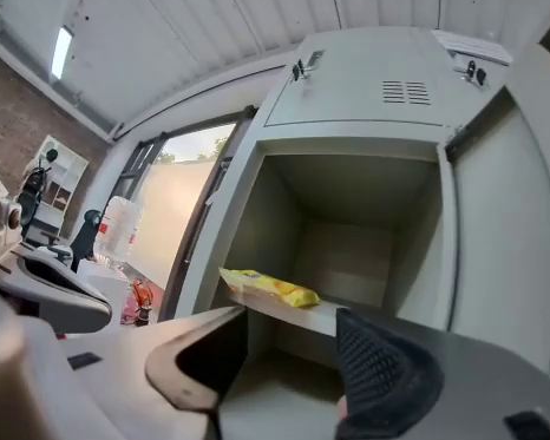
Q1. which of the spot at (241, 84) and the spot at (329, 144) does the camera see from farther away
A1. the spot at (241, 84)

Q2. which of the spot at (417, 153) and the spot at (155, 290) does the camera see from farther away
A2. the spot at (155, 290)

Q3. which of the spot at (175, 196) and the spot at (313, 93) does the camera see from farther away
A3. the spot at (175, 196)

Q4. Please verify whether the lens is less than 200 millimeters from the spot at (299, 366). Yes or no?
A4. no

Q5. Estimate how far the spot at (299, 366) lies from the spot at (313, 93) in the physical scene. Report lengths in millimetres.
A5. about 626 millimeters

